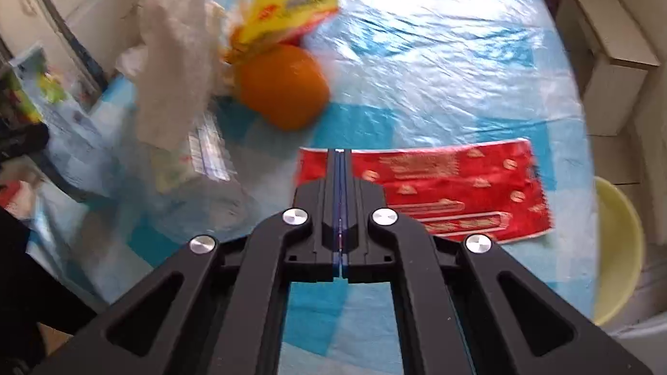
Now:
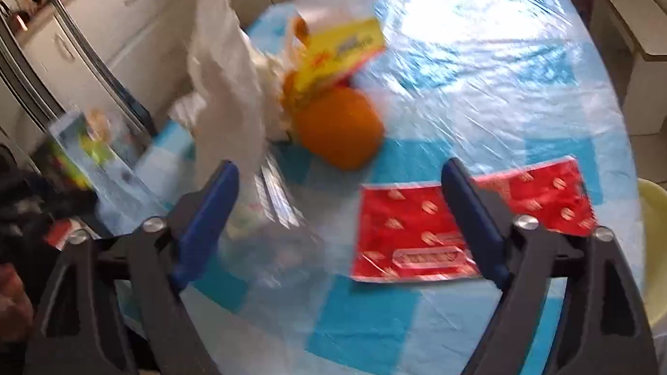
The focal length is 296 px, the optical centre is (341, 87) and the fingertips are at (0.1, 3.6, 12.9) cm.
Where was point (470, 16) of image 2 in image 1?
out of view
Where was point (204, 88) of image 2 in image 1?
[149, 35]
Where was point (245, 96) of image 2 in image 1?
[188, 41]
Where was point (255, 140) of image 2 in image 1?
[195, 93]
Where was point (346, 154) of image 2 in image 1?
[286, 113]
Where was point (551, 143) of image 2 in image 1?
[504, 122]
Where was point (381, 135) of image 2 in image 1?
[326, 99]
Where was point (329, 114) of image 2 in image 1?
[274, 70]
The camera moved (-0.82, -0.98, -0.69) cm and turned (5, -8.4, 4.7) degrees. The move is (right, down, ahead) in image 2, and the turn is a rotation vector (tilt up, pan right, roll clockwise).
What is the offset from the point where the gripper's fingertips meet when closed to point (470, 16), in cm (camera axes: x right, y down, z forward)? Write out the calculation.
Match in image 1: out of view, so can't triangulate
Estimated depth ≈ 29.4 cm
Right of the camera ≈ 14.1 cm
Down from the camera ≈ -7.8 cm
Offset = (right, down, depth) - fingertips = (14.1, -7.8, 29.4) - (0.1, 3.6, 12.9) = (14.0, -11.4, 16.5) cm
Would closing now pinch that exact spot? no
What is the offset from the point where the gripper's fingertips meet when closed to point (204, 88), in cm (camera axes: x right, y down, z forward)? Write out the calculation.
Match in image 1: (149, 35)
Lens distortion: too large to triangulate
Estimated depth ≈ 17.1 cm
Right of the camera ≈ -8.6 cm
Down from the camera ≈ 0.0 cm
Offset = (right, down, depth) - fingertips = (-8.6, 0.0, 17.1) - (0.1, 3.6, 12.9) = (-8.7, -3.6, 4.2) cm
Would closing now pinch that exact spot? no
